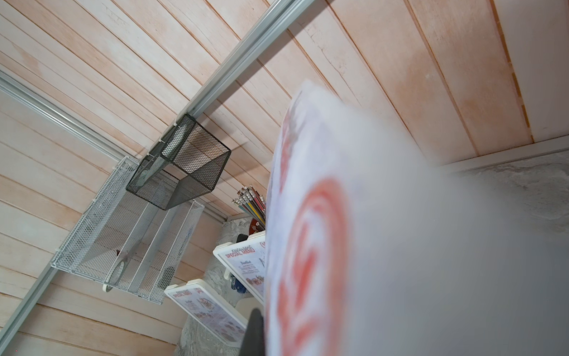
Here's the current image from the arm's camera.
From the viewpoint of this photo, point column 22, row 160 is 25.0 in away.
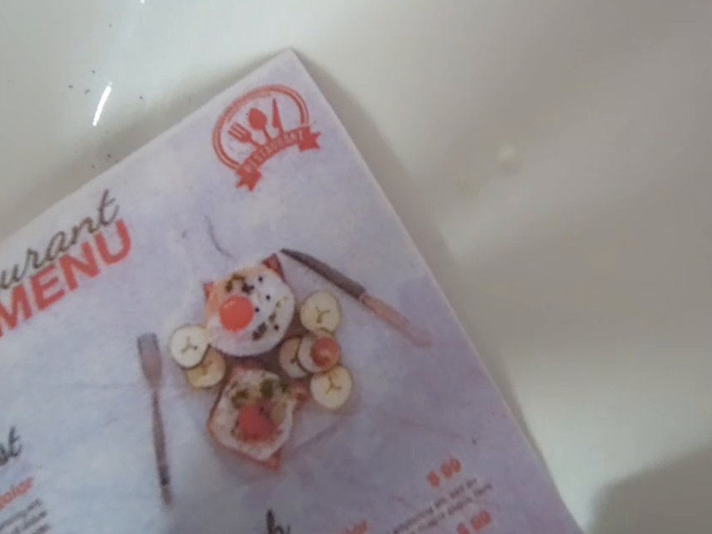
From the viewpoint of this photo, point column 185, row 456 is 4.2 in away.
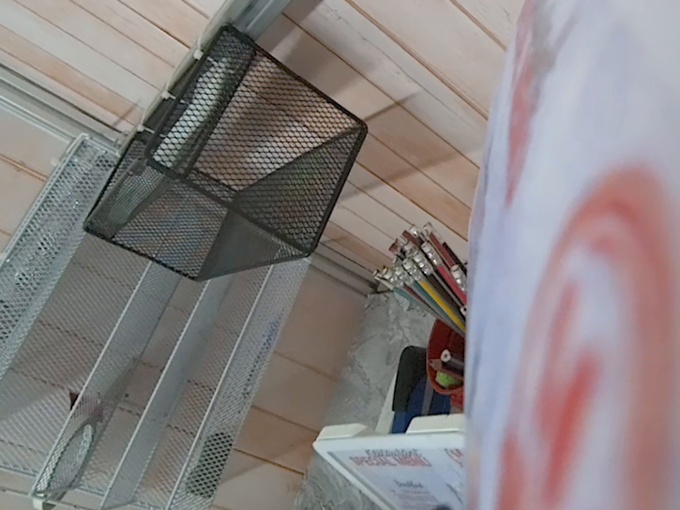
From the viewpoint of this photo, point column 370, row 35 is 18.9 in away.
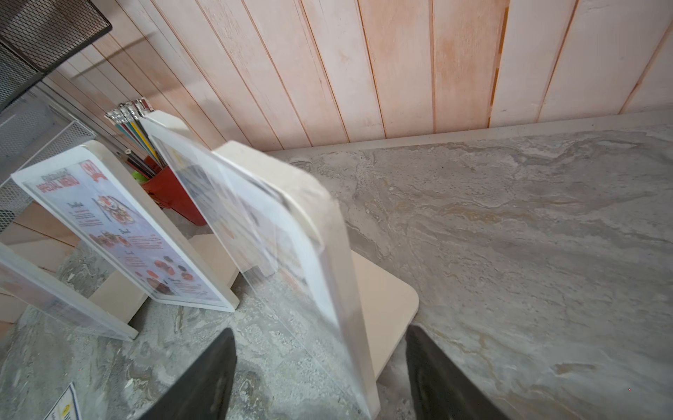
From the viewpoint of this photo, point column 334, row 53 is 12.1 in away.
